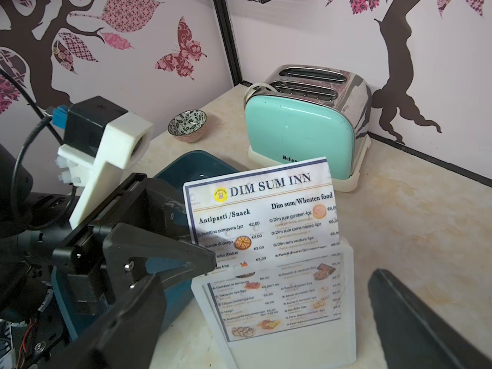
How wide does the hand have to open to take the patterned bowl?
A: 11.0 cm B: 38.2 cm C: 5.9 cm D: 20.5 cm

A

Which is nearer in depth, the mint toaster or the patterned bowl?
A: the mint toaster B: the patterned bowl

A

